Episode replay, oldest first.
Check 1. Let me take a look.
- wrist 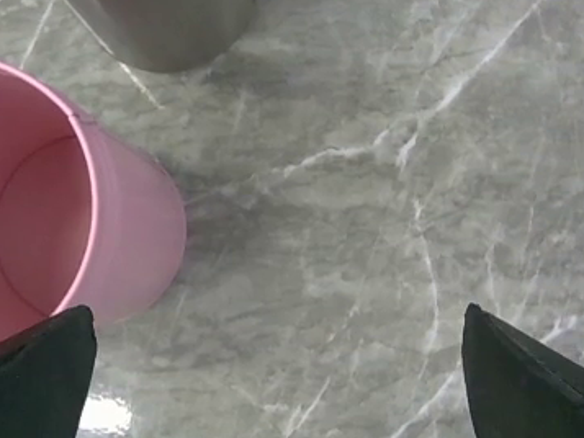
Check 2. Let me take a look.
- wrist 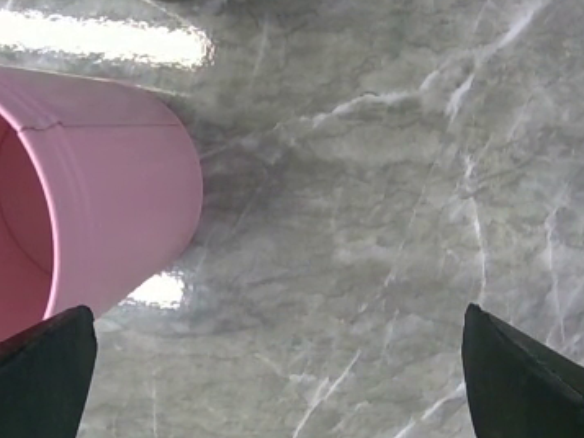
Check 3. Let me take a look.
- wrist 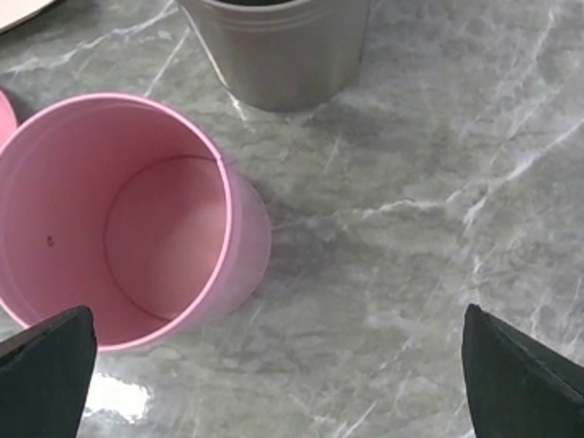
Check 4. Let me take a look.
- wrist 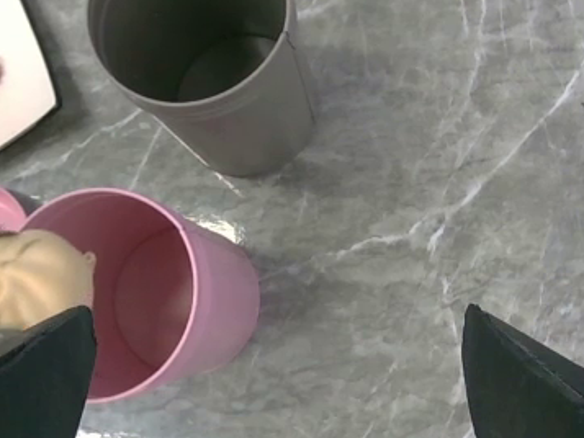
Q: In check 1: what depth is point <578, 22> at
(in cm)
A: Seen from the camera, point <578, 22> lies at a depth of 36.4 cm.
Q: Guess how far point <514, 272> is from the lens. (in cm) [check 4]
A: Measured from the camera, point <514, 272> is 43.4 cm away.
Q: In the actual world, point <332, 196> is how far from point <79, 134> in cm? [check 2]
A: In the real scene, point <332, 196> and point <79, 134> are separated by 15.0 cm, point to point.
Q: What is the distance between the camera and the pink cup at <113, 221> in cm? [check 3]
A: The pink cup at <113, 221> appears at a camera distance of 40.8 cm.
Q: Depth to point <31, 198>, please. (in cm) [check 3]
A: The camera is separated from point <31, 198> by 29.8 cm.
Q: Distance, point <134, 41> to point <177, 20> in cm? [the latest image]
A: From point <134, 41> to point <177, 20> it is 4.3 cm.
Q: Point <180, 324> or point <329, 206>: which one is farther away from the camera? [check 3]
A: Comparing point <329, 206> and point <180, 324>, the more distant object is point <329, 206>.
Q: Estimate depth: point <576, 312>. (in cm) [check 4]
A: By my estimate, point <576, 312> is 42.5 cm from the camera.
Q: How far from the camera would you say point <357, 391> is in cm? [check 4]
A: The image puts point <357, 391> at a depth of 43.5 cm.
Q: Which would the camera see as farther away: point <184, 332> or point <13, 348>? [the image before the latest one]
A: Of point <184, 332> and point <13, 348>, the one farther from the camera is point <184, 332>.
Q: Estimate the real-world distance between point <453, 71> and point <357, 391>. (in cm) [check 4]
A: Straight-line distance, point <453, 71> to point <357, 391>: 23.5 cm.
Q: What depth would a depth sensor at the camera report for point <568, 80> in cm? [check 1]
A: The camera is separated from point <568, 80> by 36.2 cm.
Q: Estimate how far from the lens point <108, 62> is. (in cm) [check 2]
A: The camera's distance to point <108, 62> comes out to 31.6 cm.
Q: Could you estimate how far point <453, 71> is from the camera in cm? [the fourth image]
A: Looking through the camera, point <453, 71> is about 46.0 cm away.
